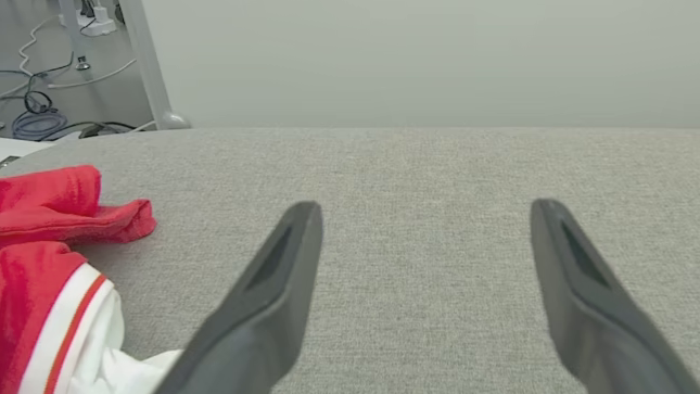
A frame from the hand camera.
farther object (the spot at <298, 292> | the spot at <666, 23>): the spot at <666, 23>
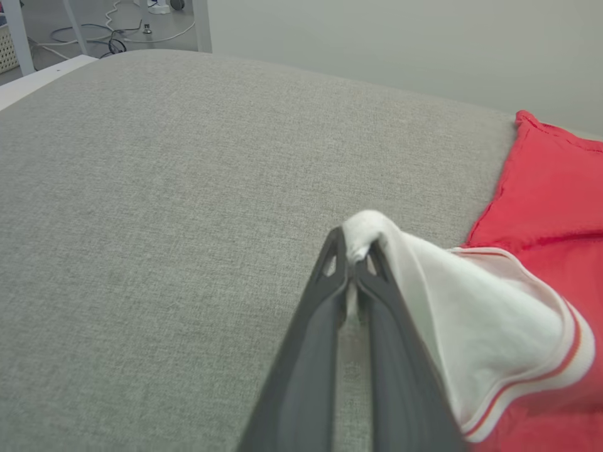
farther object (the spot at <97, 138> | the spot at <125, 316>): the spot at <97, 138>
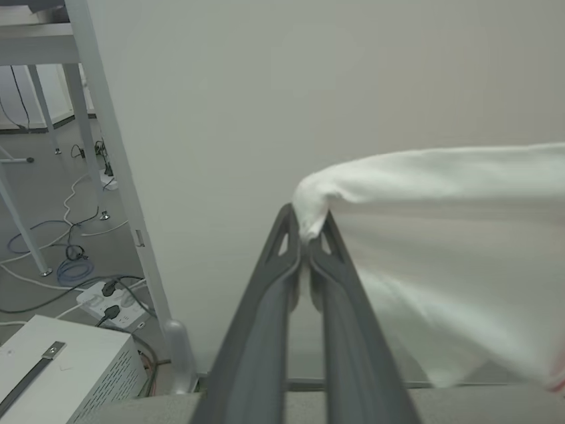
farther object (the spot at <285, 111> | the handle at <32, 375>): the handle at <32, 375>
